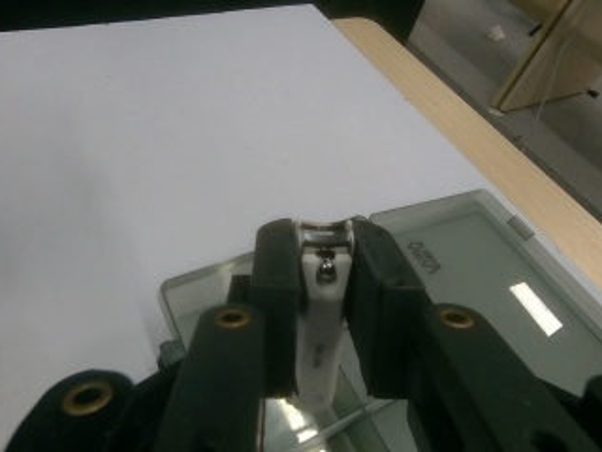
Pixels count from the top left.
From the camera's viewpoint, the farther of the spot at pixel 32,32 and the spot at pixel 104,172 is the spot at pixel 32,32.
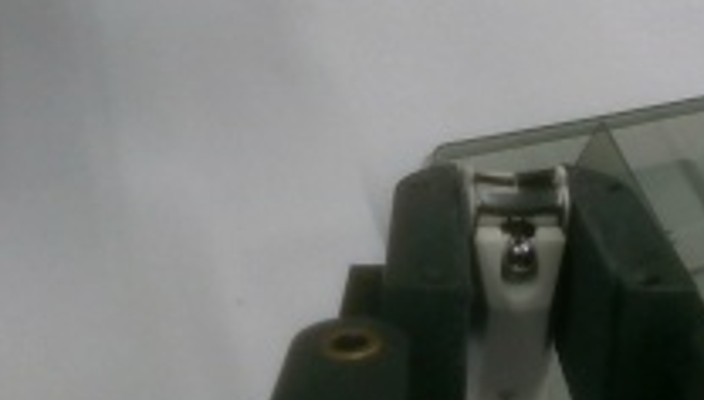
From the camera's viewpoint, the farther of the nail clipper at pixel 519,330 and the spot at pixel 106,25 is the spot at pixel 106,25.
